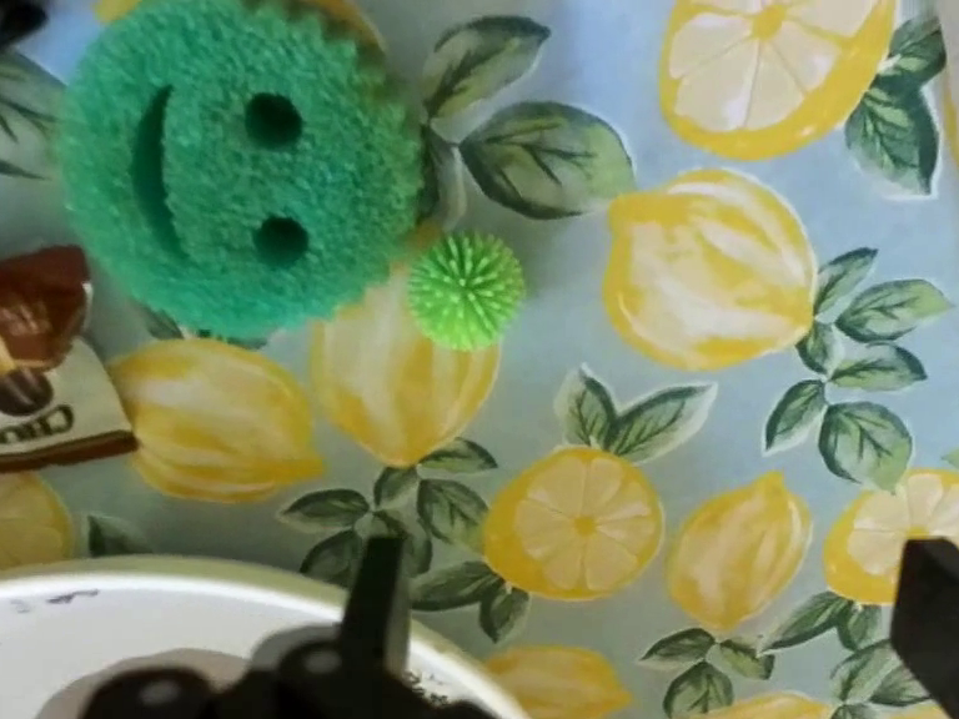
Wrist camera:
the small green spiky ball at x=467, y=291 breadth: 3.8 centimeters
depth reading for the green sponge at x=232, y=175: 25.1 centimeters
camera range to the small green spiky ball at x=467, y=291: 28.4 centimeters
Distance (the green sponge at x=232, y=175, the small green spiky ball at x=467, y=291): 7.6 centimeters
